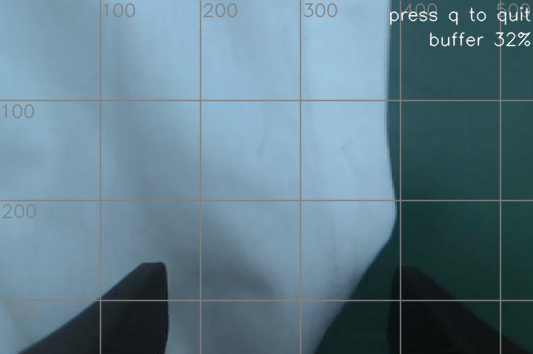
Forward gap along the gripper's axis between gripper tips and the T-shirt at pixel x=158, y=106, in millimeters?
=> 34 mm in the pointing direction.
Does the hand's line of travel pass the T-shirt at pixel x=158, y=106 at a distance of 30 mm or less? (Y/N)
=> N.
